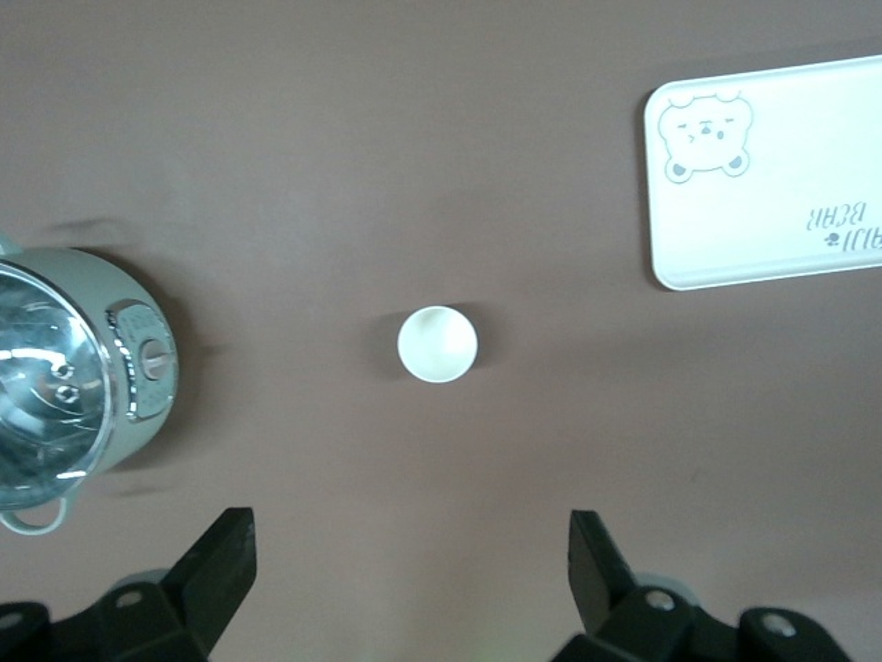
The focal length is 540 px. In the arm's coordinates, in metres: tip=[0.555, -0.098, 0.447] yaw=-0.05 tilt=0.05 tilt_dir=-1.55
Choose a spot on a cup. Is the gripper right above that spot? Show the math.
Cup: pixel (436, 338)
Spot straight below the gripper: (434, 342)
Offset right in the image ≈ 0.002 m
Offset up in the image ≈ 0.005 m
Image right, in the arm's axes = (cos(yaw), sin(yaw)) = (cos(-0.05), sin(-0.05)) = (0.999, -0.050)
Image up, in the arm's axes = (-sin(yaw), cos(yaw)) = (0.050, 0.999)
Move = offset right * image right + offset up * image up = 0.002 * (0.999, -0.050) + 0.005 * (0.050, 0.999) = (0.002, 0.005) m
Target = tip + move = (0.555, -0.098) + (0.002, 0.005) = (0.557, -0.093) m
Distance to move = sqrt(0.002^2 + 0.005^2) = 0.005 m
Lined up (within 0.02 m)? 0.005 < 0.02, so yes
